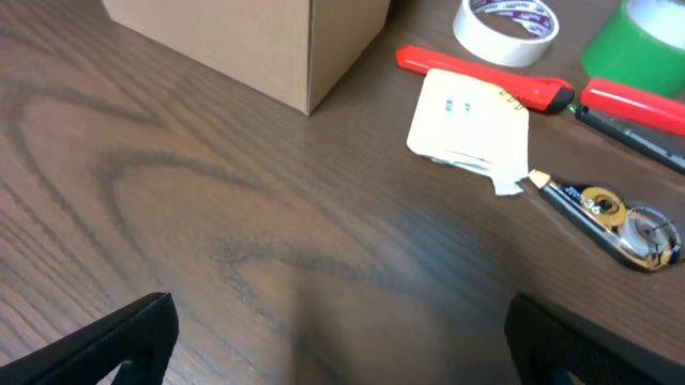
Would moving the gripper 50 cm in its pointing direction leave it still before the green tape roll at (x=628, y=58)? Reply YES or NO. NO
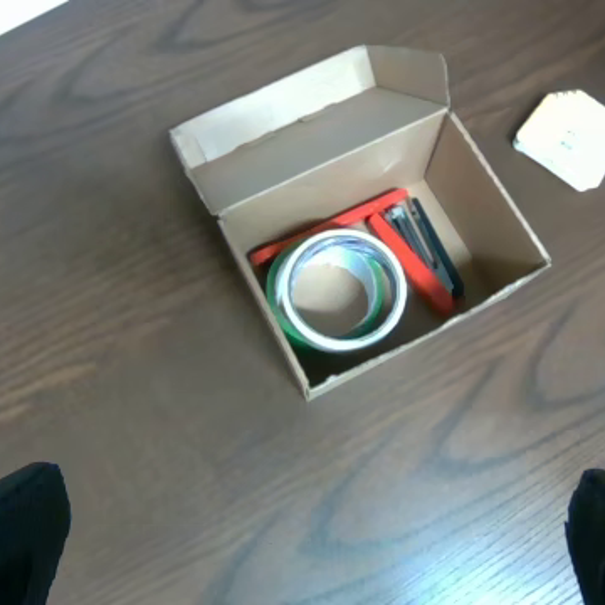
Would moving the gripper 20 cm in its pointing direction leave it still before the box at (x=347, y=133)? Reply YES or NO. YES
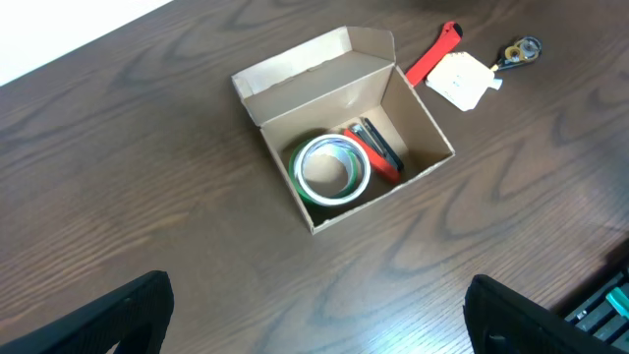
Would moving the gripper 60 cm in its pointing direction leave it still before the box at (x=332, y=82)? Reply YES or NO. NO
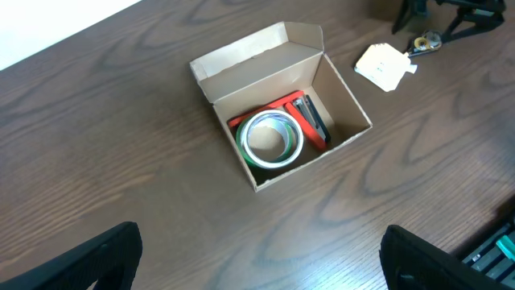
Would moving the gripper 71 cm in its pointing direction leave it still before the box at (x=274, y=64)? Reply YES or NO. NO
